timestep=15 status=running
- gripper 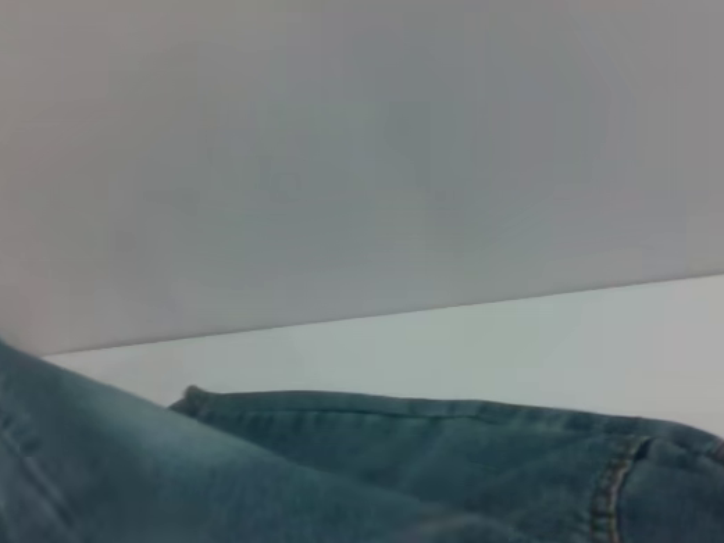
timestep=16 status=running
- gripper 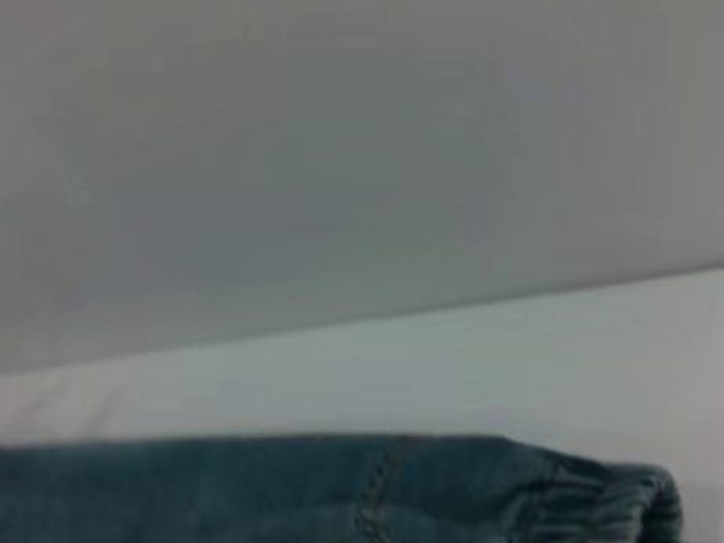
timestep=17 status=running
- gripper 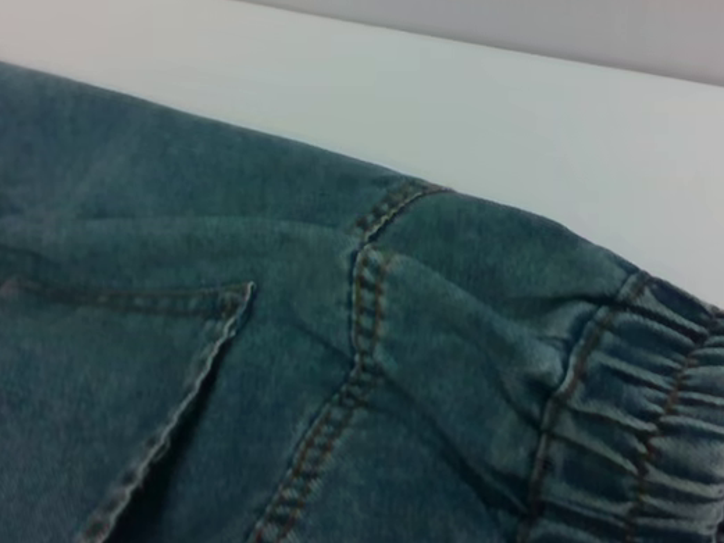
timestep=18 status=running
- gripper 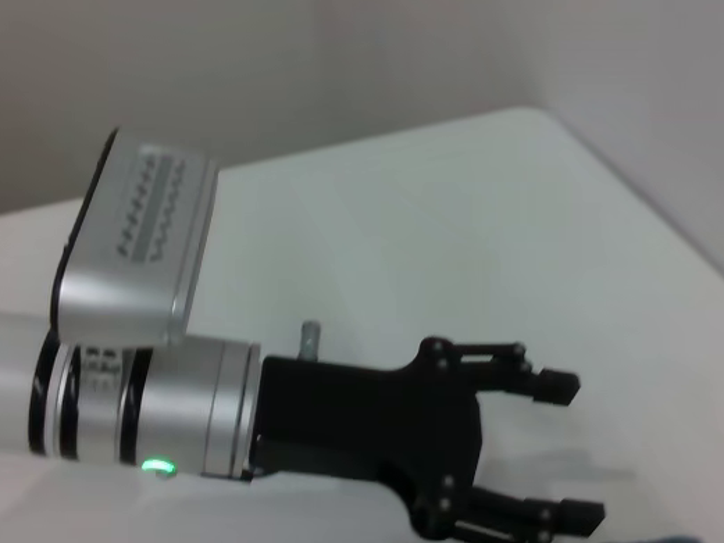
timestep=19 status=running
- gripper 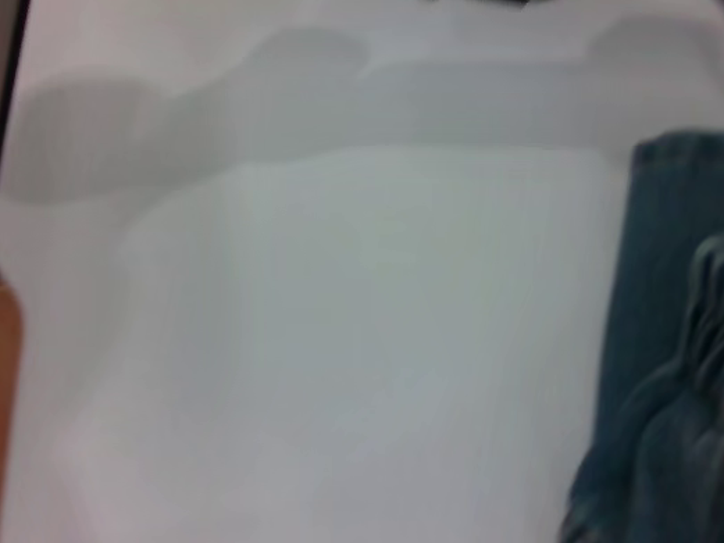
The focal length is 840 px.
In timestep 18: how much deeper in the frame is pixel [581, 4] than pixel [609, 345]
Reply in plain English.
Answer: 0.112 m farther.
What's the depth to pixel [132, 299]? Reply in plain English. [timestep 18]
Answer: Close to 0.275 m.
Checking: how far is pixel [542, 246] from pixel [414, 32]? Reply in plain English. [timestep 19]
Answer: It comes to 0.149 m.
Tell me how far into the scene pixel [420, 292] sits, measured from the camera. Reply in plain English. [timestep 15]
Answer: The depth is 0.564 m.
